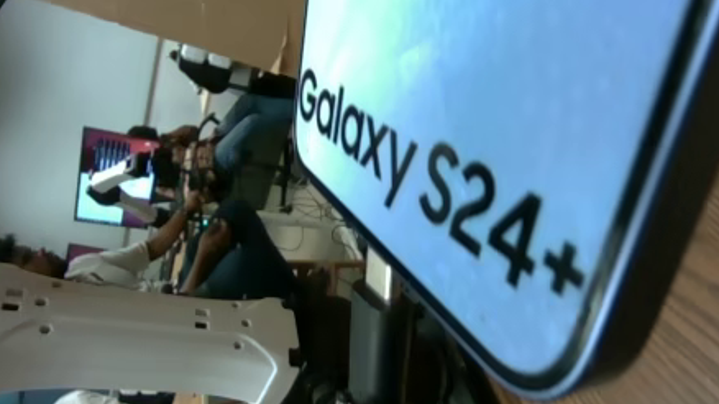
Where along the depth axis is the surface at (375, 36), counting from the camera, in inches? 2.9 inches
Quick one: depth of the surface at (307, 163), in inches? 3.8 inches
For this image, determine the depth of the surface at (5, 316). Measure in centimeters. 29.9 centimeters
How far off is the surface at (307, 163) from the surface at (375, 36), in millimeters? 30 millimeters
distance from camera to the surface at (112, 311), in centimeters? 33.1 centimeters
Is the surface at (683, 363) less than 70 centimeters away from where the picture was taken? yes
